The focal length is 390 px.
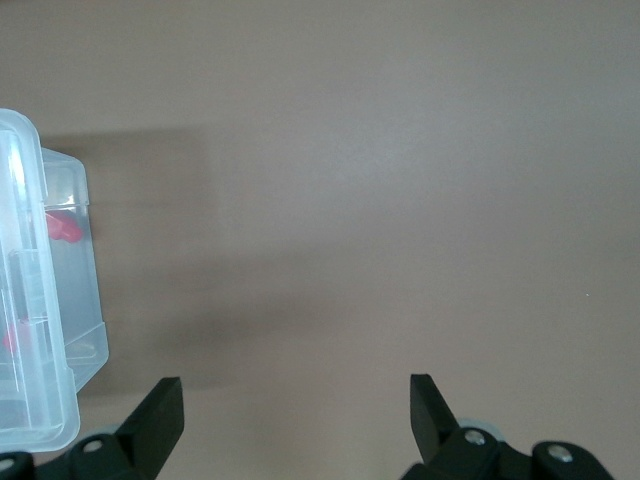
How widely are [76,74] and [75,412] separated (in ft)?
1.581

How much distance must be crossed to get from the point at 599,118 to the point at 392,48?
336 millimetres

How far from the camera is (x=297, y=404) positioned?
2.099 feet

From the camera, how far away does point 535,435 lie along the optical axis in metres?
0.647

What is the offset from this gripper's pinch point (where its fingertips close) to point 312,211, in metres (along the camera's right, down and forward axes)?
(-0.005, -0.107, 0.441)

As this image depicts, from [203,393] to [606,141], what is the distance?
75.4 centimetres

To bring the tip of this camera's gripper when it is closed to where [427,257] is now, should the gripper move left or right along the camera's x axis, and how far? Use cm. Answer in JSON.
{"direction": "right", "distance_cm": 17.7}

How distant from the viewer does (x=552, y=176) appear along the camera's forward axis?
59.8 centimetres

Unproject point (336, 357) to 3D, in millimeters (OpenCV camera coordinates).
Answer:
(23, 189, 631)

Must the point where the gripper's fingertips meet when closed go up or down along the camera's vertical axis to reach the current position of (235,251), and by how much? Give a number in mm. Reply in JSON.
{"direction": "up", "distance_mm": 44}

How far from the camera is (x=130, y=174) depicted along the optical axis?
59.6cm

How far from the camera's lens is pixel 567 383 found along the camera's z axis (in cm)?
63.6

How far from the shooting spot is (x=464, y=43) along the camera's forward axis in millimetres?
576

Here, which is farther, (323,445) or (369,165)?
(323,445)

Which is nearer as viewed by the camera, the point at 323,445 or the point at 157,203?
the point at 157,203

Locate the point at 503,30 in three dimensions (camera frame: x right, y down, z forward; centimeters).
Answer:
(27.1, -31.6, 57.4)

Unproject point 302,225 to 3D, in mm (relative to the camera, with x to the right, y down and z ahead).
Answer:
(-31, -25, 607)

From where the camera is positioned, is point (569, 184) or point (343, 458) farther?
point (343, 458)

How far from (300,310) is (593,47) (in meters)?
0.600

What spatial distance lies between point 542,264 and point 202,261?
0.541 m

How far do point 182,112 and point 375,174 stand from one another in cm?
31.0

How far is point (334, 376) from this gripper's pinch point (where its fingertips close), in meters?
0.499

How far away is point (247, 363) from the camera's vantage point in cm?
63.1

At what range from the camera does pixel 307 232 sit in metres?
0.608

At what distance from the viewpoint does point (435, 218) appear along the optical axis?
60.6 cm
